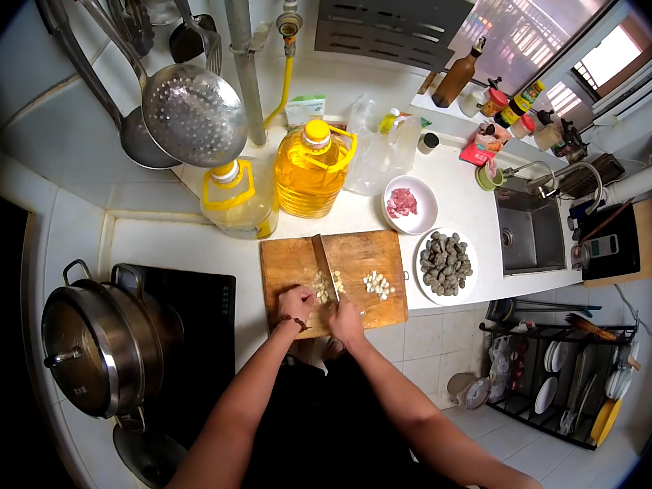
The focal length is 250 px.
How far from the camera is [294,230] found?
0.707 metres

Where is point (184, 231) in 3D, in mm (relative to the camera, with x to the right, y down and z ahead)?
(-402, -34, 629)

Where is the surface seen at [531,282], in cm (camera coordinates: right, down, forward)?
(86.4, 16.5, 78.0)

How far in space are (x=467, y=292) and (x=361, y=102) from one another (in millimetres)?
679

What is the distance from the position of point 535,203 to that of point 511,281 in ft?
2.106

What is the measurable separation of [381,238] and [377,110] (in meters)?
0.398

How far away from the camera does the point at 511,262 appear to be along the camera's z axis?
1.028m

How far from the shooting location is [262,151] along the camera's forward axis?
0.729m

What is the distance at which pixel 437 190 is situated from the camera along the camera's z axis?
0.788m

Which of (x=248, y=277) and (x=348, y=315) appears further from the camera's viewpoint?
(x=248, y=277)

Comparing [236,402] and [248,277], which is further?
[248,277]

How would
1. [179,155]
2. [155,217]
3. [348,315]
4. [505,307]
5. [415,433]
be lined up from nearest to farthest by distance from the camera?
[179,155] < [415,433] < [348,315] < [155,217] < [505,307]

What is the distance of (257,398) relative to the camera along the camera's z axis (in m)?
0.359

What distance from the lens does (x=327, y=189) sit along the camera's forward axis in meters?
0.520

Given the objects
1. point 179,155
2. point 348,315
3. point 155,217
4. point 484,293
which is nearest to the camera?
point 179,155

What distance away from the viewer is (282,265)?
665 millimetres

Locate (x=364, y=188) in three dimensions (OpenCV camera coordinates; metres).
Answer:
(0.110, -0.162, 0.706)

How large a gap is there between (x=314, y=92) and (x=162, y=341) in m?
0.719

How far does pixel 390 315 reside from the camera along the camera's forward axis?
2.238ft

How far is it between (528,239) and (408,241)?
0.954 metres

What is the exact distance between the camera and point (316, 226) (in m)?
0.725

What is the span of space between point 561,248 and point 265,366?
1.401 meters
